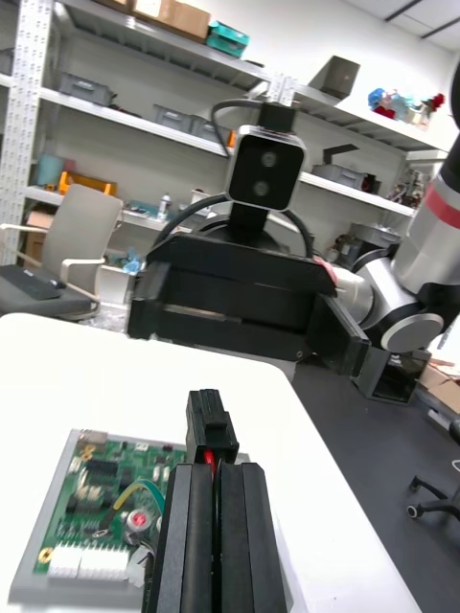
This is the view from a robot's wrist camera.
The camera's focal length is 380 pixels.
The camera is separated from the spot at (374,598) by 46.3 centimeters.
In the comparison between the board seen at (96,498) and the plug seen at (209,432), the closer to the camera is the plug.
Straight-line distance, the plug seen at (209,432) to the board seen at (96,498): 25.2 centimeters.
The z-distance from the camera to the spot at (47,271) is 198.3 centimeters.
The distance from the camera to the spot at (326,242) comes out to 321.9 centimeters.
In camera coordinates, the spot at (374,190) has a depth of 284.6 centimeters.
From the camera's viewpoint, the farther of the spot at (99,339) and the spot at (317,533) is the spot at (99,339).
